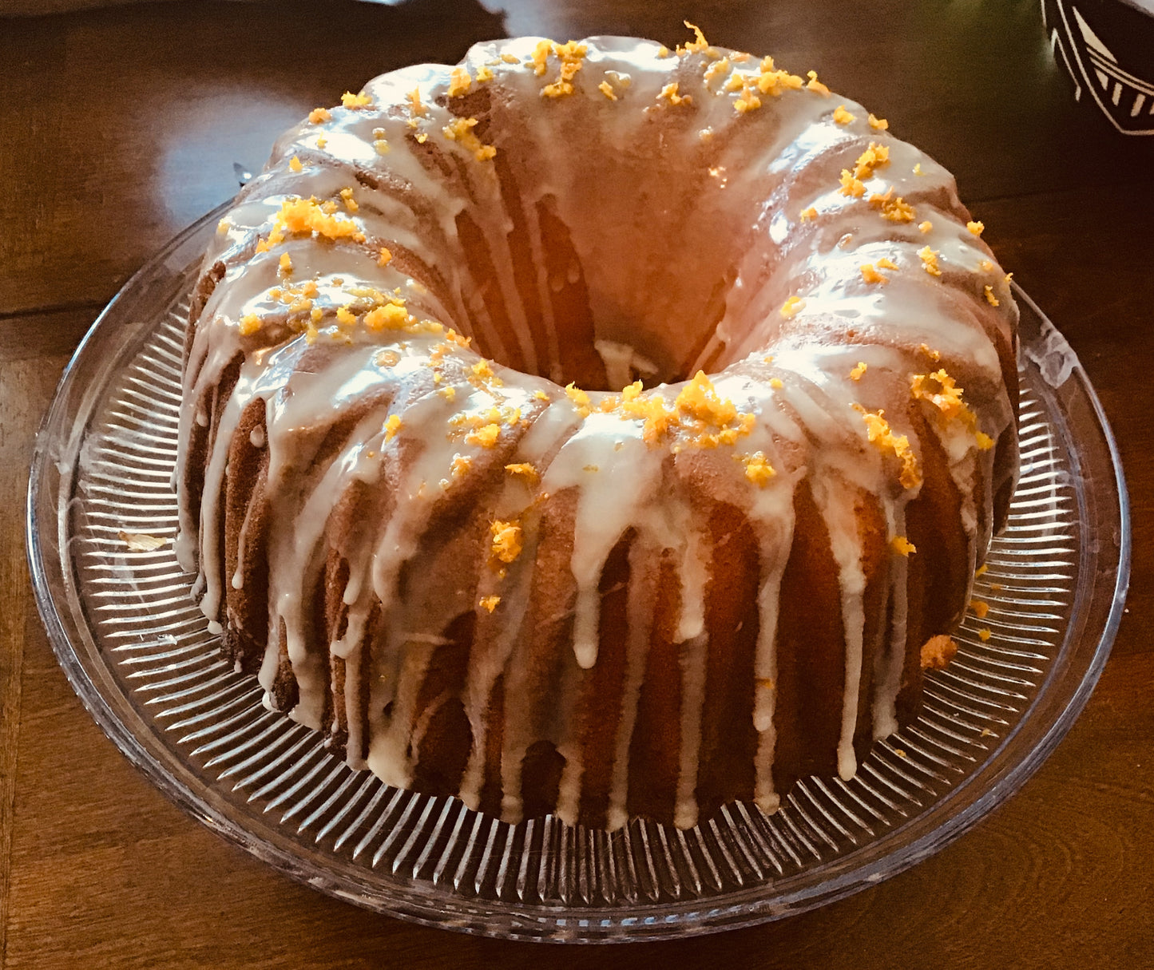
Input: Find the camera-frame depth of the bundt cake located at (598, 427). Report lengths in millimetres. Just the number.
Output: 420
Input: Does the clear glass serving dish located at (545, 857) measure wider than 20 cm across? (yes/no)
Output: yes
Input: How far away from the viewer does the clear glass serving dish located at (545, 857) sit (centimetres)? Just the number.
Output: 43.8
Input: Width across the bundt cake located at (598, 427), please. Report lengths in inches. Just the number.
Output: 9.5
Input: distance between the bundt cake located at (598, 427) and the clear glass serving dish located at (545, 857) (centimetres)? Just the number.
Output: 12.5
